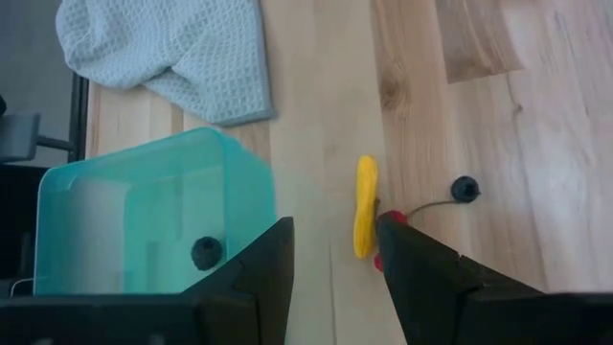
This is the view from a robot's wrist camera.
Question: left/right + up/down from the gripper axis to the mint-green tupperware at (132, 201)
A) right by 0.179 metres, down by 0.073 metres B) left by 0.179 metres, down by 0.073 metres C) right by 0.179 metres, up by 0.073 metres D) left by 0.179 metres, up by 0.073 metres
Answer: B

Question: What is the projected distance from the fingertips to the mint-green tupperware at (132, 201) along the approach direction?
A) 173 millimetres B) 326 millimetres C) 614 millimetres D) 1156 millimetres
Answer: A

